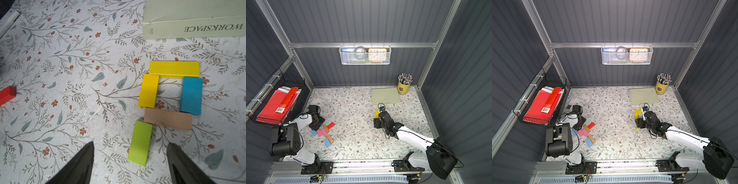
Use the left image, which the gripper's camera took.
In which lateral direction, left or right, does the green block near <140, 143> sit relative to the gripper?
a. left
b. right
b
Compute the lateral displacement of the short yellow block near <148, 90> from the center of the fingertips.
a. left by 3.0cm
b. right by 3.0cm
b
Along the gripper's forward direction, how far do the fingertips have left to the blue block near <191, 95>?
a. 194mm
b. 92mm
b
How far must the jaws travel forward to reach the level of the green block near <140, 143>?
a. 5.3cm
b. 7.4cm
a
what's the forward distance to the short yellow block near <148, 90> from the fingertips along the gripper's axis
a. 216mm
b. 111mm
b
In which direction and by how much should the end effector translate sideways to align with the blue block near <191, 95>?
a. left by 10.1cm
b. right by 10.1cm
b
